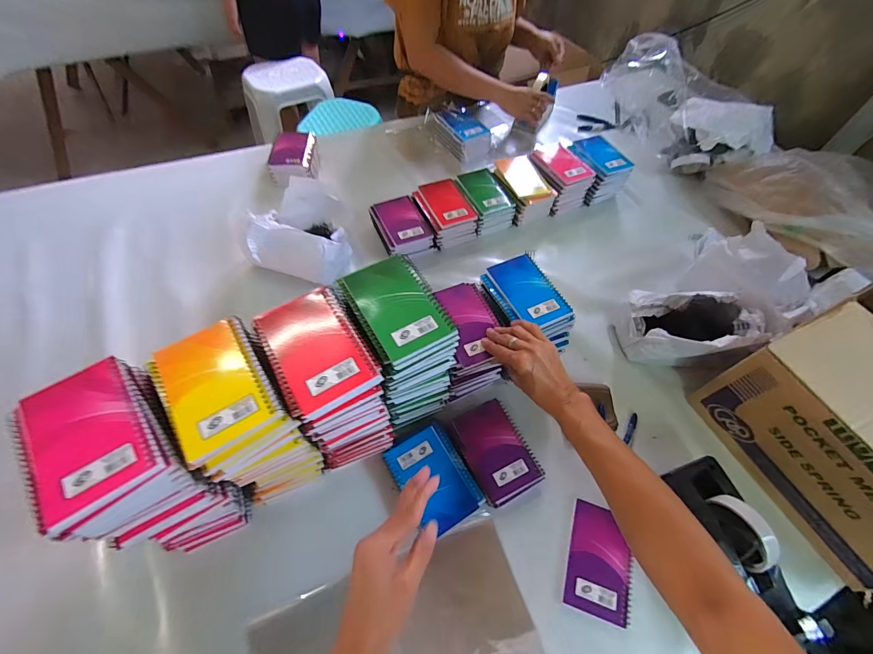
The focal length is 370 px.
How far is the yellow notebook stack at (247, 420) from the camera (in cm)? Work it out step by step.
Endpoints: (182, 339), (277, 495)
True size ≈ 22.3 cm
Apparent size = √((277 - 182)² + (495 - 339)²) = 183 px
Depth = focal length · true size / apparent size = 370 · 22.3 / 183 = 45.1 cm
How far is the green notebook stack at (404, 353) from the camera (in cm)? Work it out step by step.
Endpoints: (377, 262), (438, 410)
True size ≈ 22.0 cm
Apparent size = √((438 - 377)² + (410 - 262)²) = 160 px
Depth = focal length · true size / apparent size = 370 · 22.0 / 160 = 50.9 cm
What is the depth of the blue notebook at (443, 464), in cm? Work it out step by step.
Endpoints: (408, 437), (460, 523)
True size ≈ 14.1 cm
Apparent size = √((460 - 408)² + (523 - 437)²) = 100 px
Depth = focal length · true size / apparent size = 370 · 14.1 / 100 = 52.2 cm
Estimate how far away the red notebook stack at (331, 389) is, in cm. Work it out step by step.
Endpoints: (294, 299), (367, 457)
True size ≈ 22.7 cm
Apparent size = √((367 - 294)² + (457 - 299)²) = 174 px
Depth = focal length · true size / apparent size = 370 · 22.7 / 174 = 48.3 cm
